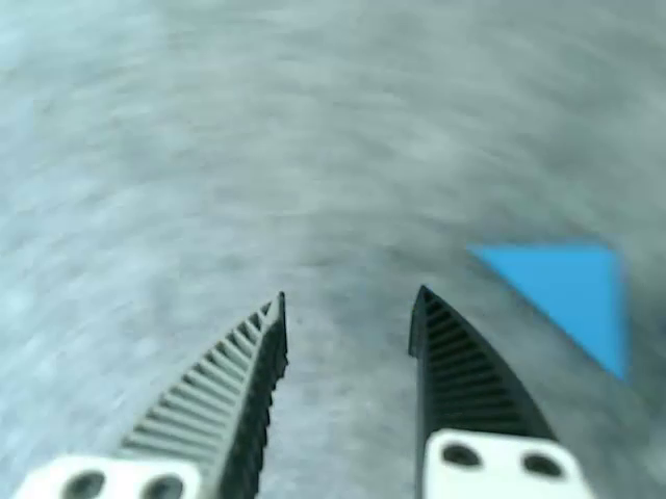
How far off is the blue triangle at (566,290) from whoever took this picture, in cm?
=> Around 11.9 centimetres.
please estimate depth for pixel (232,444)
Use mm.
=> Around 79 millimetres.
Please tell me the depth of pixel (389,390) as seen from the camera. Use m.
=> Around 0.132 metres.
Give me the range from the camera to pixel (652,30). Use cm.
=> Around 11.6 centimetres.
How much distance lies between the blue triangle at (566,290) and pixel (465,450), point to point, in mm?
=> Around 64 millimetres.
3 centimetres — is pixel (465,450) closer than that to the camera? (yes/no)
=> No.
